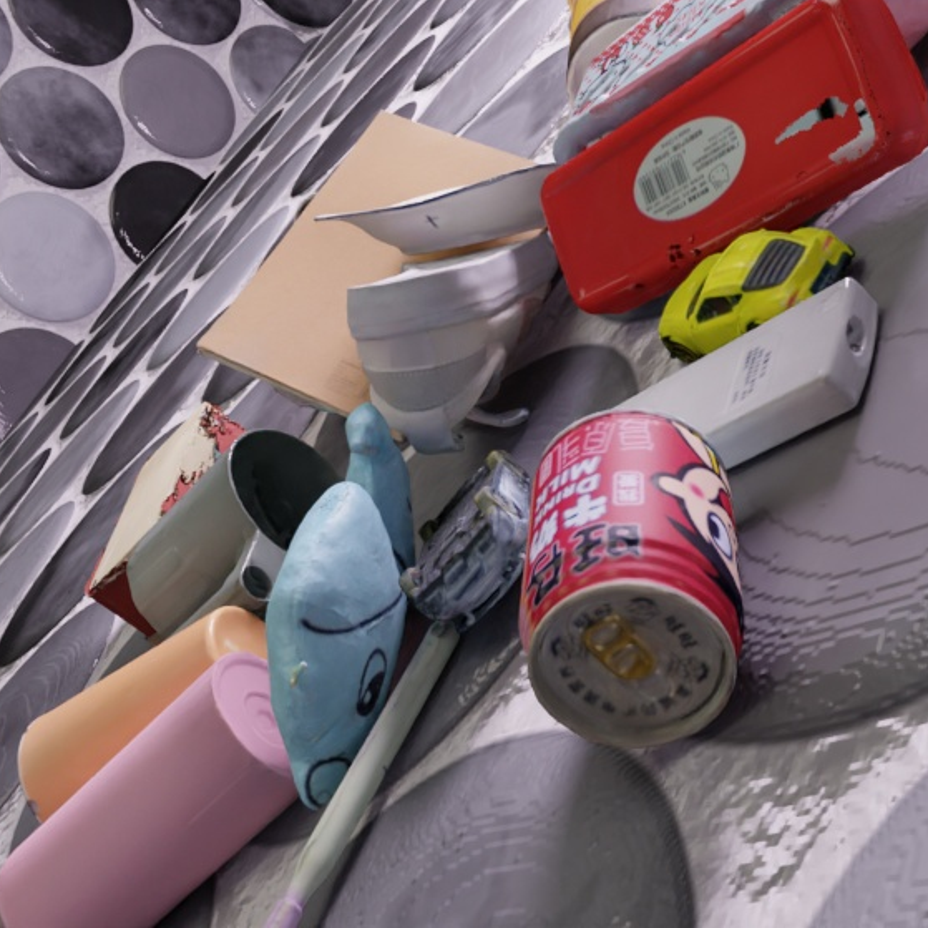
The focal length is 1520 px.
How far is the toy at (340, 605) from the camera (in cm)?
62.7
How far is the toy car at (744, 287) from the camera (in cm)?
60.2
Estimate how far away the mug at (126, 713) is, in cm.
72.7
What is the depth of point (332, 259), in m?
0.928
